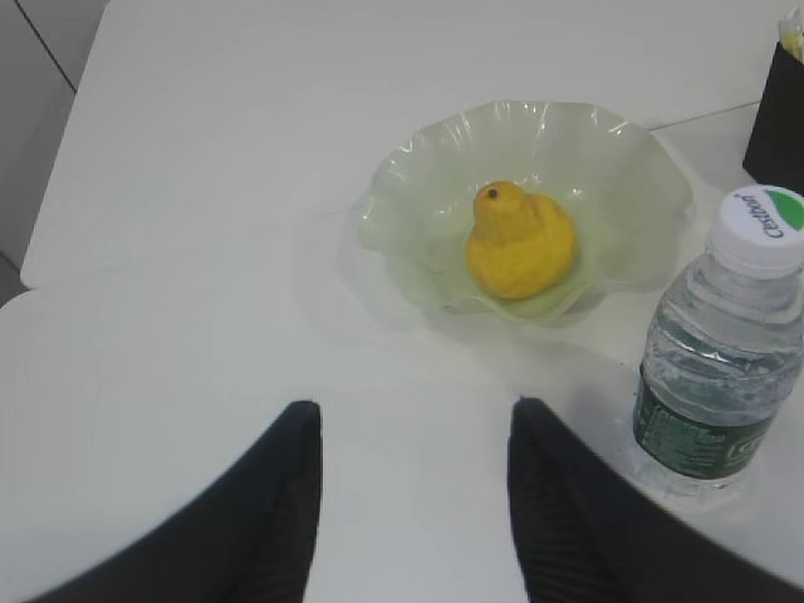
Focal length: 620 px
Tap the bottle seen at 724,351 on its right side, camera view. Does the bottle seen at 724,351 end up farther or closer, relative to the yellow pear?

closer

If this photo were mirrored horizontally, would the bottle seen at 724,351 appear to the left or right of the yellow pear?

left

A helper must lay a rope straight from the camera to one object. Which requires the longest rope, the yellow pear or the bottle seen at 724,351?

the yellow pear

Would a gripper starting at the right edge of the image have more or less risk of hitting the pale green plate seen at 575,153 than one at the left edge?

more

